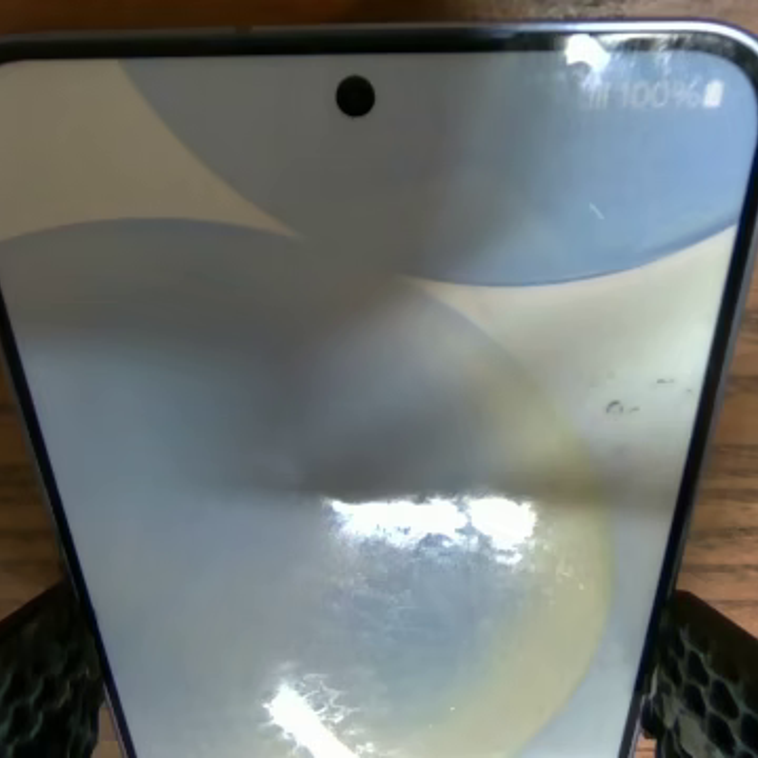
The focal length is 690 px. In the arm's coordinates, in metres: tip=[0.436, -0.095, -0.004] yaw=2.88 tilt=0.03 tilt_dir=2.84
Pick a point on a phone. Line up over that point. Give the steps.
Phone: pixel (361, 249)
Where the gripper would land: (382, 622)
Gap right in the image ≈ -0.003 m
Gap up in the image ≈ 0.056 m
Image right, in the arm's axes = (cos(yaw), sin(yaw)) = (cos(2.88), sin(2.88)) = (-0.966, 0.259)
Image up, in the arm's axes = (-sin(yaw), cos(yaw)) = (-0.259, -0.966)
Move = gap right × image right + gap up × image up = -0.003 × (-0.966, 0.259) + 0.056 × (-0.259, -0.966) = (-0.012, -0.055) m
Target = tip + move = (0.436, -0.095) + (-0.012, -0.055) = (0.424, -0.150) m
Distance to move = √((-0.012)² + (-0.055)²) = 0.056 m
Lined up already (within 0.02 m)? 0.056 ≥ 0.02, so no
